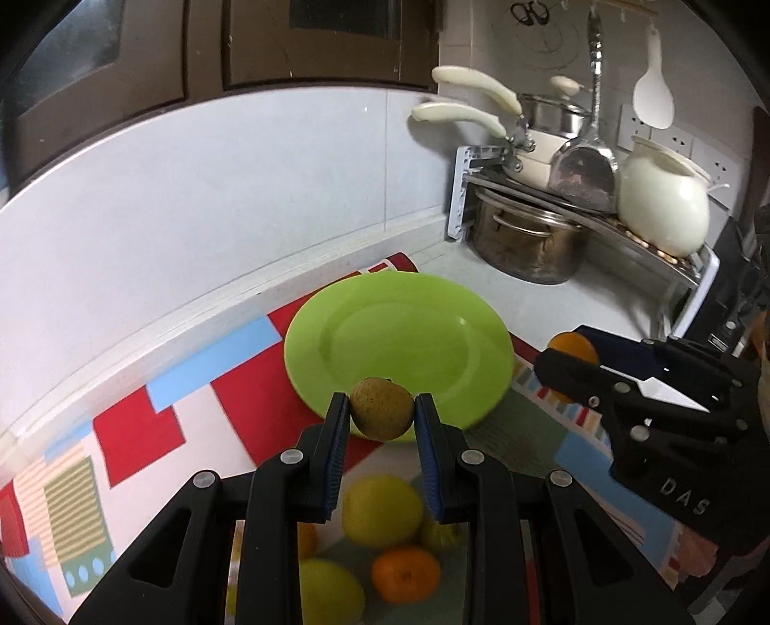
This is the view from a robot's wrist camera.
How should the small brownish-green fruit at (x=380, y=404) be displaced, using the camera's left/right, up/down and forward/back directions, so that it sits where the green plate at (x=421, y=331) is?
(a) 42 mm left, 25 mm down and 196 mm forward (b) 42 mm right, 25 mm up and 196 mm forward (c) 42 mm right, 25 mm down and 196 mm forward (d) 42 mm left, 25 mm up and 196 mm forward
(b) 42 mm right, 25 mm up and 196 mm forward
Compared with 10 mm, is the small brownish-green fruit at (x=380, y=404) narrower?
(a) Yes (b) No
(b) No
